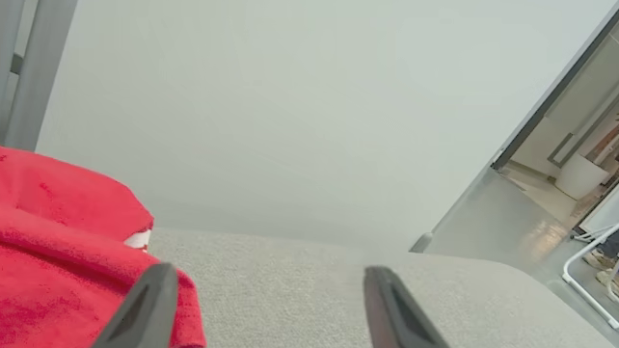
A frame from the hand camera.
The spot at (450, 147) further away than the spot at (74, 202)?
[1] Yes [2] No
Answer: [1] Yes
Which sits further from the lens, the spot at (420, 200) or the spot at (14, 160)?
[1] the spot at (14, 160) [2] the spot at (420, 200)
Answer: [2] the spot at (420, 200)
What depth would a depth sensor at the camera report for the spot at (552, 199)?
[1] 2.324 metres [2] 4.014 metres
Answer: [2] 4.014 metres
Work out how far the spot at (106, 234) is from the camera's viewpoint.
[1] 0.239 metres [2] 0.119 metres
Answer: [1] 0.239 metres
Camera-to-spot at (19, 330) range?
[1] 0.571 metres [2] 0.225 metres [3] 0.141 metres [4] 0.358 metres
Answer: [3] 0.141 metres
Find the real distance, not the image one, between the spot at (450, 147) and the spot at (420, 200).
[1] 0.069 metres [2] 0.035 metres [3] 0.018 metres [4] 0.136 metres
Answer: [4] 0.136 metres
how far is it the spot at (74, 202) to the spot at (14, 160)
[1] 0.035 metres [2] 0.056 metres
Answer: [1] 0.035 metres
